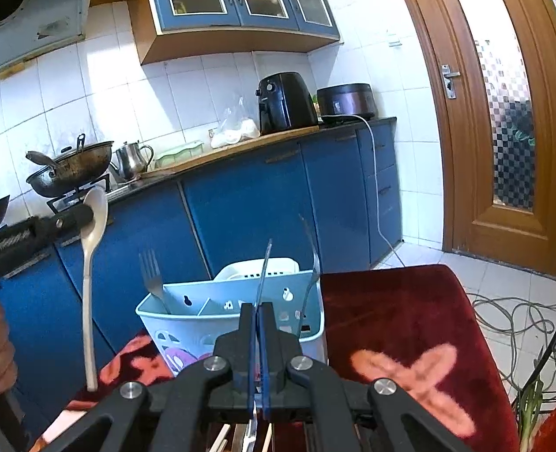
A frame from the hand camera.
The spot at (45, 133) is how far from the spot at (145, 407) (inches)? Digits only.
49
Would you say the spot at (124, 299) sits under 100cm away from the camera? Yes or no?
yes
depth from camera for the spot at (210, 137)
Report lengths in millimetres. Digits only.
1254
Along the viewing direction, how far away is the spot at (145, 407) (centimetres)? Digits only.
6
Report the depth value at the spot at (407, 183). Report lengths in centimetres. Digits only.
147
